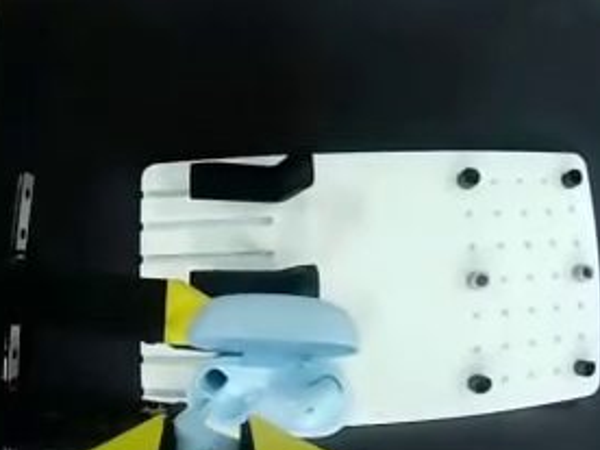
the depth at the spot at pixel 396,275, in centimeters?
I'd say 26.0 cm.
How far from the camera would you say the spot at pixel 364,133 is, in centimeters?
28.1 cm, roughly.
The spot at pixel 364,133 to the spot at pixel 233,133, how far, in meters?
Just about 0.081 m.
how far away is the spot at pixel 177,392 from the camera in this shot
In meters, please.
Around 0.247 m.
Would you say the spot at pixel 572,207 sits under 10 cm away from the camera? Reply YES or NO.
NO
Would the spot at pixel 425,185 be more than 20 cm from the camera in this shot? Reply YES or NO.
YES
